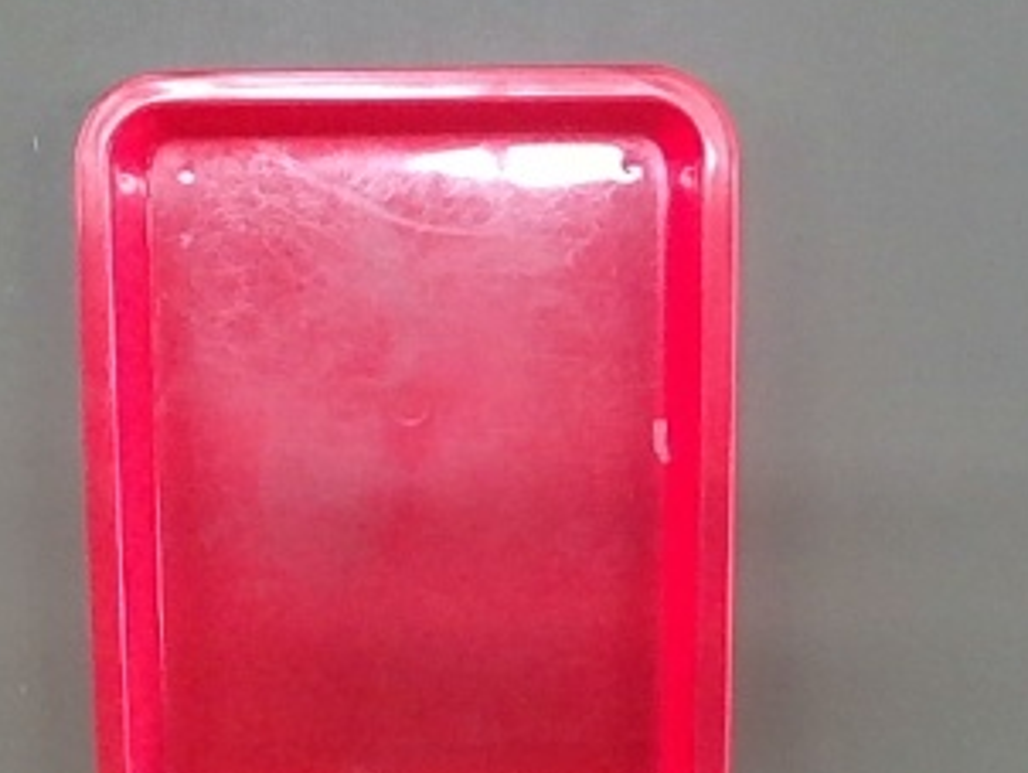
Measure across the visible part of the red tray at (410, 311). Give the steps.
Physical size ≈ 26.5 cm
Edge pixels: (86, 469), (730, 469)
Apparent size = 730 - 86 = 644 px
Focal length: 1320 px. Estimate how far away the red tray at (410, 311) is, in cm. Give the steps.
Distance = focal length × physical size / apparent size = 1320 × 26.5 / 644 = 54.3 cm
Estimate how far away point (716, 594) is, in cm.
54.5
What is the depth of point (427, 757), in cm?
57.9
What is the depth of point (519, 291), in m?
0.559
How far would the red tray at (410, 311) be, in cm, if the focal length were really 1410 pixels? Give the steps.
Distance = focal length × physical size / apparent size = 1410 × 26.5 / 644 = 58.0 cm
